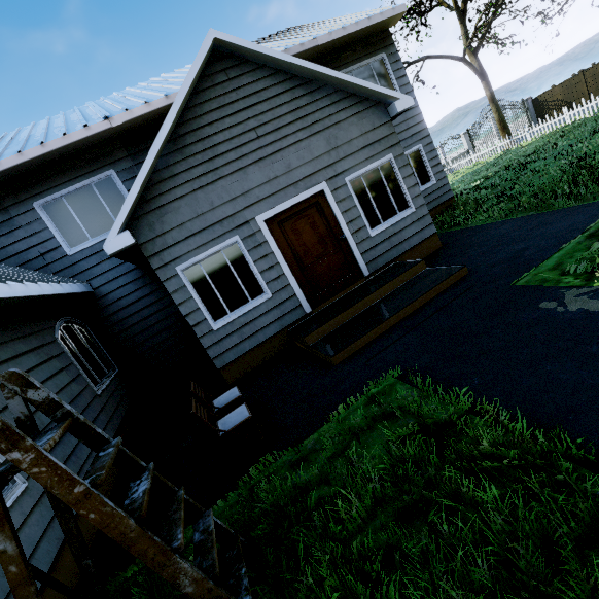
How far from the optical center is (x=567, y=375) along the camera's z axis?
2831 millimetres

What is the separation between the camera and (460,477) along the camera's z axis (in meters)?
2.46

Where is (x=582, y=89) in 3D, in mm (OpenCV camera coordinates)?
(20983, -15576, 24975)

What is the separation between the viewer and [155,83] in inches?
420

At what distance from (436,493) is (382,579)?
2.43ft

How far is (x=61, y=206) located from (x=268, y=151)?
5456mm

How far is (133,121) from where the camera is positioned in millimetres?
8131

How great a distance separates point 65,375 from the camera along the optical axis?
5.63 metres

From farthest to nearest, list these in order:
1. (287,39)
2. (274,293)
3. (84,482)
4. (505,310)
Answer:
(287,39) > (274,293) > (505,310) > (84,482)

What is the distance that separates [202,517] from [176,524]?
477 mm

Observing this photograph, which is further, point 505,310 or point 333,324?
point 333,324

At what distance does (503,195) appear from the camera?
33.1 feet

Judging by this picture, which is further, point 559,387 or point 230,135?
point 230,135

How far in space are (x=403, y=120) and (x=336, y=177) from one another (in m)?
5.78

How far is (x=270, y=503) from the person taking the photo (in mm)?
2975

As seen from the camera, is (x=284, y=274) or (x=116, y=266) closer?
(x=284, y=274)

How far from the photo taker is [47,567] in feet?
10.2

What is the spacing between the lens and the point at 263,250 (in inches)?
264

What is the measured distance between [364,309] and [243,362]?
2675 mm

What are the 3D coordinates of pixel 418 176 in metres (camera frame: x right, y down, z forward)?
(4.07, -4.19, 11.42)

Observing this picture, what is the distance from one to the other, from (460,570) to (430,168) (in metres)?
11.9

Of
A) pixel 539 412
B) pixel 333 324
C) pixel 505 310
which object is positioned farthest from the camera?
pixel 333 324

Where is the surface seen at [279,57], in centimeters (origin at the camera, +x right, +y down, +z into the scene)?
(-38, -457, 638)
